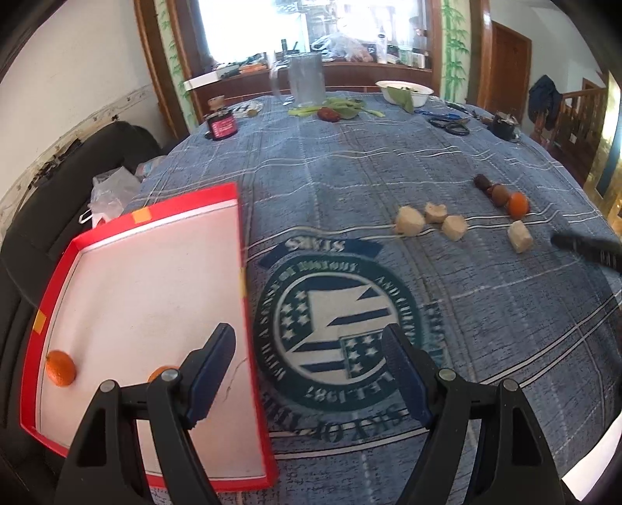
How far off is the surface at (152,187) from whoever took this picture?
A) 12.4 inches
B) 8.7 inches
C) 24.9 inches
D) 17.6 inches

A)

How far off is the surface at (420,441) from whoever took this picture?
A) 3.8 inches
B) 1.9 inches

A)

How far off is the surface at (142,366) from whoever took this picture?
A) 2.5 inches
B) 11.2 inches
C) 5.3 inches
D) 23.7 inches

C)

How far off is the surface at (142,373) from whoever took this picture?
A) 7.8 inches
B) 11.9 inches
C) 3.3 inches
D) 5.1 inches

D)

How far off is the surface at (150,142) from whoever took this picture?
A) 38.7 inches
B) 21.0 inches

A)

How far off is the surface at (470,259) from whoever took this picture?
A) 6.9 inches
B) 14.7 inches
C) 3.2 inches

A)

